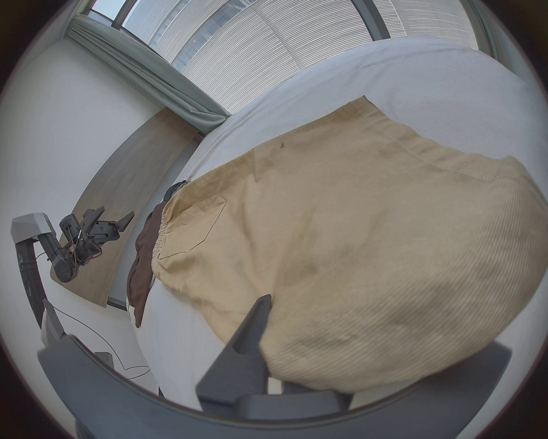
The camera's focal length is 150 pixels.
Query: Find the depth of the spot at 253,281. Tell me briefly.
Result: Close to 14.5 cm.
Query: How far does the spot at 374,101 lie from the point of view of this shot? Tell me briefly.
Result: Looks like 15.3 cm.
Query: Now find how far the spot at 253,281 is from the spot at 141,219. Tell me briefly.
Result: approx 98.2 cm
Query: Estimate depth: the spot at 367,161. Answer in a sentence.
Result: The depth is 13.7 cm.
